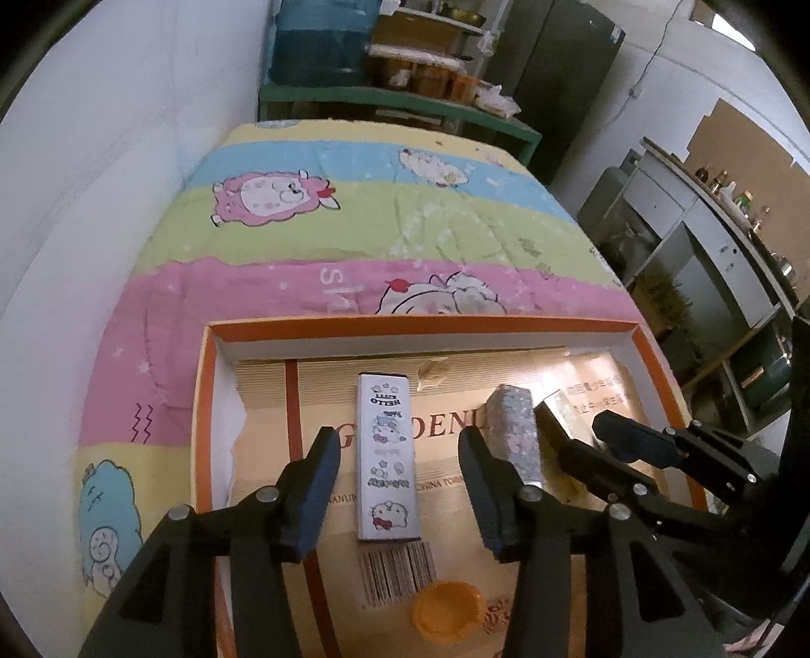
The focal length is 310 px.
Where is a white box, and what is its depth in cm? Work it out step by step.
Pixel: (386, 458)
Opposite edges: (357, 457), (415, 454)
Span in the image = √((415 - 357)² + (457 - 454)²) = 58 px
Real span ≈ 2.4 cm
Depth = focal length · real span / span in the image = 310 · 2.4 / 58 = 12.8 cm
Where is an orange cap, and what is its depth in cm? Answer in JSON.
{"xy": [448, 608], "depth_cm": 9.5}
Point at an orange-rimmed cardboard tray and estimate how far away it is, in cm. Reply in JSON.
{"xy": [271, 380], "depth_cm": 14.4}
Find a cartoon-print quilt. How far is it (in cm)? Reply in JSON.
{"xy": [308, 218], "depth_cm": 22.5}
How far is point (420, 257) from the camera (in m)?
0.224
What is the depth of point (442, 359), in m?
0.173
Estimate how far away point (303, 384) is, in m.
0.148
